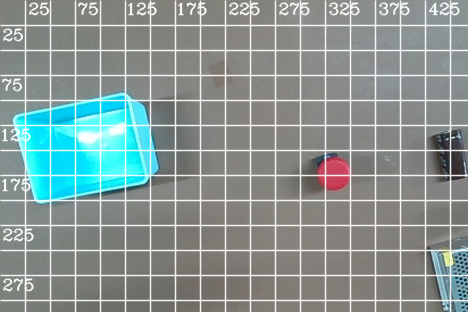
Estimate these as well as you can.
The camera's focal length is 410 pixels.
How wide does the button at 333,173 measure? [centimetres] Approx. 4.1 cm.
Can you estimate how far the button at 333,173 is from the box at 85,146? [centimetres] Approx. 33.4 cm.
